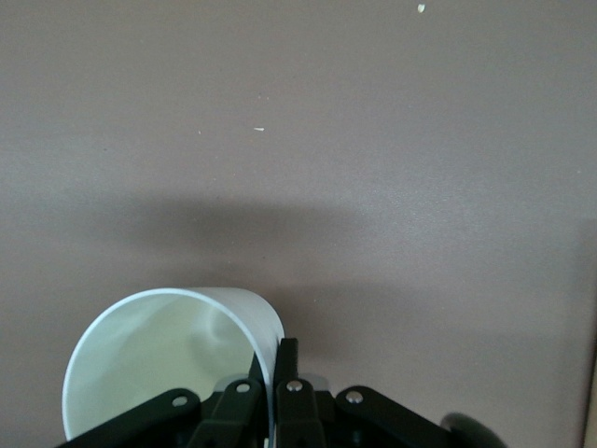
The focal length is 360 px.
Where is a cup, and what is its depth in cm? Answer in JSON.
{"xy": [162, 340], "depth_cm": 17.2}
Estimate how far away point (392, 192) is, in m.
0.23
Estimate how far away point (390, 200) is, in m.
0.23
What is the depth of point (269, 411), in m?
0.13
